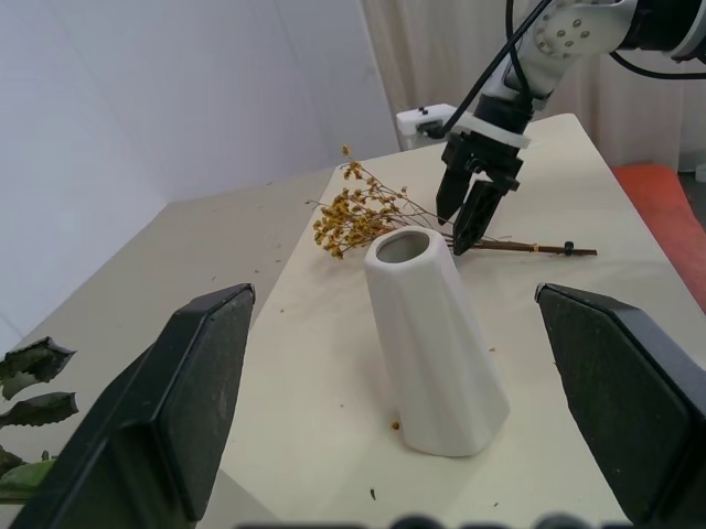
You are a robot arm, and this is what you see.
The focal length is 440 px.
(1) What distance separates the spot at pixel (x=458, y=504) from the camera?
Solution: Approx. 9.8in.
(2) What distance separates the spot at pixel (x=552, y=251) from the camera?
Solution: Approx. 15.6in.
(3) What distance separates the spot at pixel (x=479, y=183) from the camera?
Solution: Approx. 15.6in.
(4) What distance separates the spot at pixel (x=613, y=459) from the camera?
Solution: Approx. 3.0in.
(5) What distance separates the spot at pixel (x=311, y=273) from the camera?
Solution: Approx. 20.3in.
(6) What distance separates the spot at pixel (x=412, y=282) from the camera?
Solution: Approx. 8.5in.
